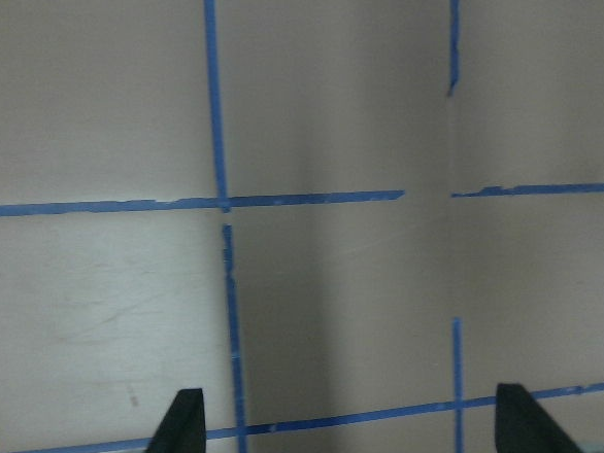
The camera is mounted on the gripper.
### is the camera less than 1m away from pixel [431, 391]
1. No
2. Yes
2

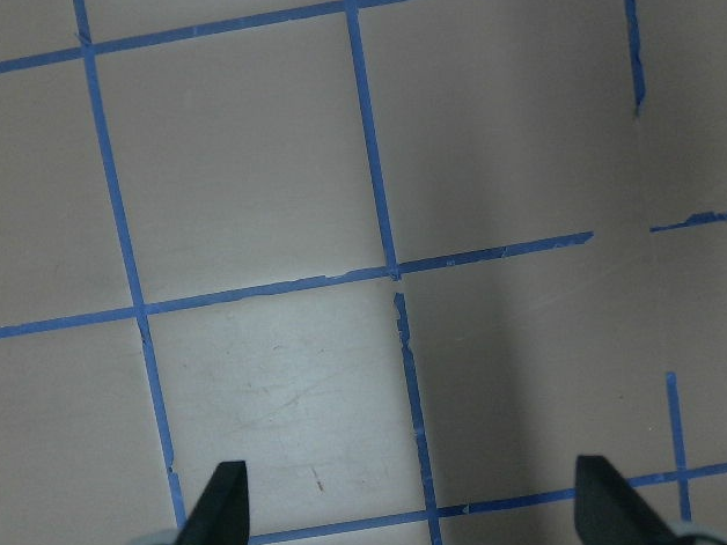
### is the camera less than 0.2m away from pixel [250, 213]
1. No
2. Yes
1

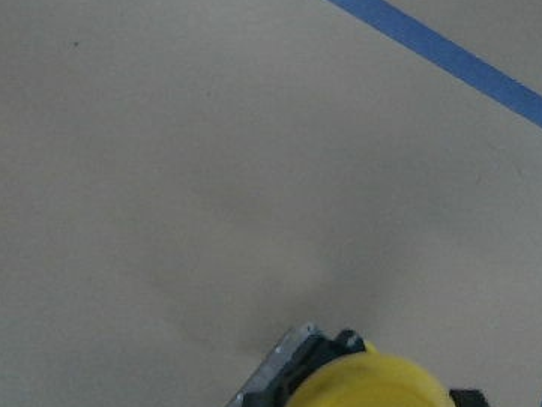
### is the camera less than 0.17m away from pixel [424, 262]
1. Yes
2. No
2

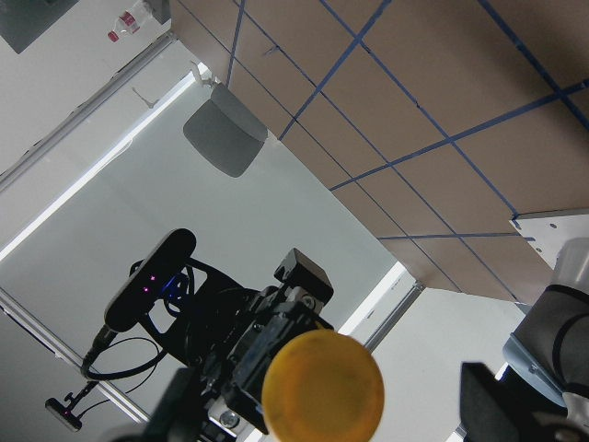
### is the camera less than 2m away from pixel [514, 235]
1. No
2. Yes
2

